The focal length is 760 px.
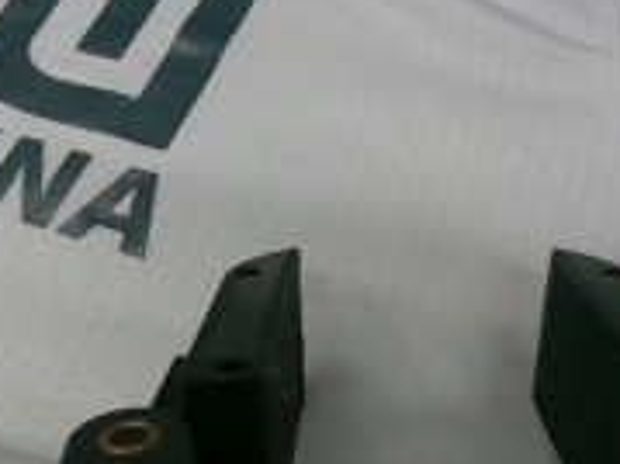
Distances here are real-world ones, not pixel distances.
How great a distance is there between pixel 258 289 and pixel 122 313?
1.61 inches

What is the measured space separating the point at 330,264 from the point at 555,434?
4.8 cm

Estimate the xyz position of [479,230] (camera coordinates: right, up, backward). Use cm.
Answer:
(2.8, 0.0, -12.5)

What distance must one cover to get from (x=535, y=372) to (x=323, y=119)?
64 millimetres

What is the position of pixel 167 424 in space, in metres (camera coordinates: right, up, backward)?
(-0.013, -0.018, -0.070)

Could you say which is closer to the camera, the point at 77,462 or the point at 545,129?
the point at 77,462

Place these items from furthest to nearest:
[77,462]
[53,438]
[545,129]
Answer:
[545,129]
[53,438]
[77,462]

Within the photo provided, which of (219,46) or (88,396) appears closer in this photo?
(88,396)

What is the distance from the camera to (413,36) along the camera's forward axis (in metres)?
0.149

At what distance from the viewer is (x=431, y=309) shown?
0.118 metres

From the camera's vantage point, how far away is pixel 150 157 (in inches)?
5.36

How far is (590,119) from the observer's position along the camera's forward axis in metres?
0.136

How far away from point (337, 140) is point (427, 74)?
0.023m

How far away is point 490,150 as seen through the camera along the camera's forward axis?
133mm

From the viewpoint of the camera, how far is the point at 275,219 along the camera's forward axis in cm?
12.8

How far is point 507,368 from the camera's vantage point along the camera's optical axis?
101 mm

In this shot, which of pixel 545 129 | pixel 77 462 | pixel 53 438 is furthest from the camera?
pixel 545 129

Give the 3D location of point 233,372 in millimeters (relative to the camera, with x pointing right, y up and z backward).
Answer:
(-7, -14, -73)

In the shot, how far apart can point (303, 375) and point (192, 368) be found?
0.132 ft

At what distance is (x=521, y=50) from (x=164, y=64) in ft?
0.225

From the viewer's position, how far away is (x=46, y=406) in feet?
0.369

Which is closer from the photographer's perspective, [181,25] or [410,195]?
[410,195]

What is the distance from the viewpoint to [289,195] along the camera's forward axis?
13.1cm
